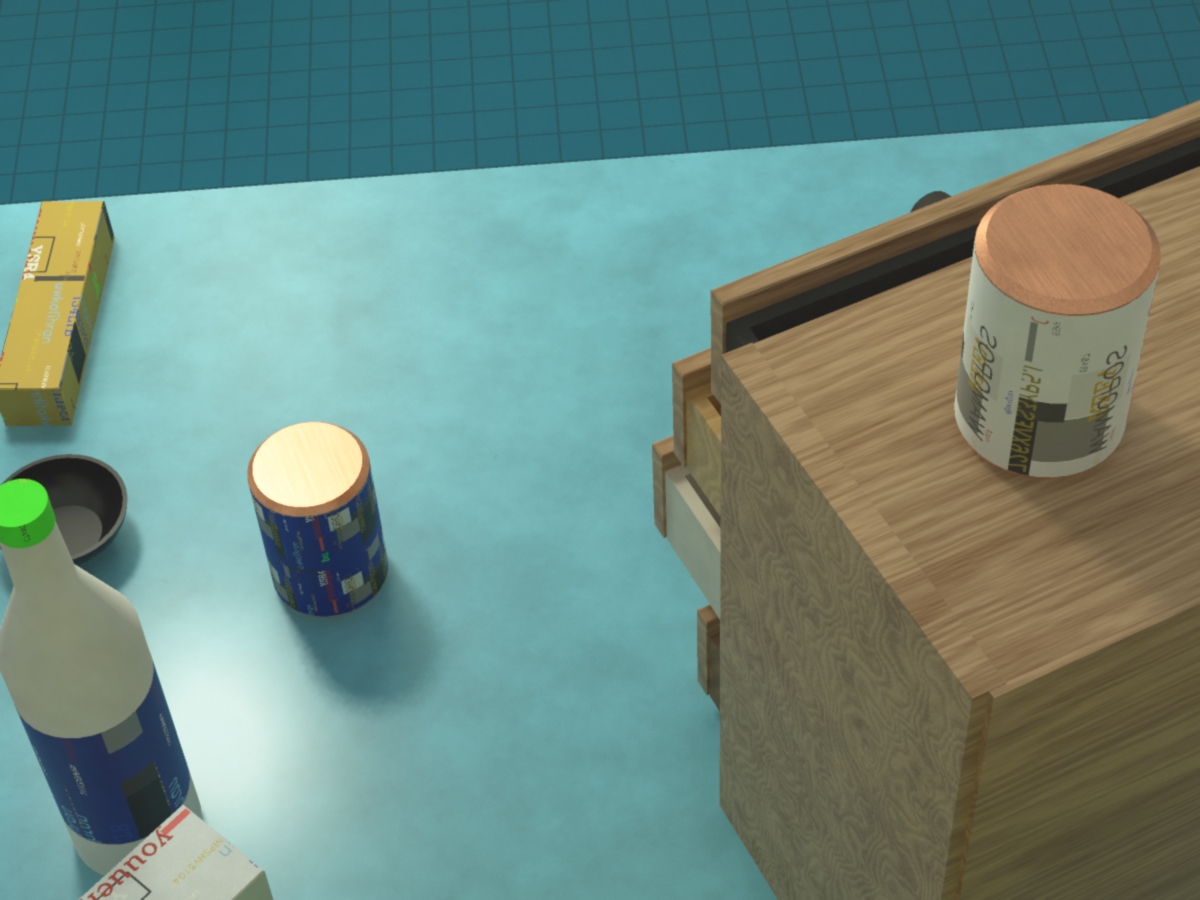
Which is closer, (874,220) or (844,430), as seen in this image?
(844,430)

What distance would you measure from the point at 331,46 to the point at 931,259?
1729 millimetres

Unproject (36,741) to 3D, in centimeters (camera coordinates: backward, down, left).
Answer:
(-120.9, 15.6, 30.2)

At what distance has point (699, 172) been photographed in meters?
1.670

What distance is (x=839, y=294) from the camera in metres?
1.092

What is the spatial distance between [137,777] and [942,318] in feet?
1.692

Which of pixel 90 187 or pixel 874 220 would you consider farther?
pixel 90 187

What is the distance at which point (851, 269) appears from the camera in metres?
1.097

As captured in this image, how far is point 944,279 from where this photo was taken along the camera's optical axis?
3.445 ft

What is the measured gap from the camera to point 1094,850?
1.057 m

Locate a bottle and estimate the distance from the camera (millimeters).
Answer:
(86, 690), 1164 millimeters

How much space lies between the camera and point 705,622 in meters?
1.296

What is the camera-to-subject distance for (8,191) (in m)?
2.576

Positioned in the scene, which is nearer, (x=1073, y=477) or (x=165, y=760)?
(x=1073, y=477)

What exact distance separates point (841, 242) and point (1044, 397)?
195mm

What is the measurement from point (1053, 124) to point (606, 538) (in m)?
1.312

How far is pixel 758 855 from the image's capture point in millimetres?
1284

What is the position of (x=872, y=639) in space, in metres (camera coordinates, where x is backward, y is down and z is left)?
(-0.980, 0.082, -0.118)
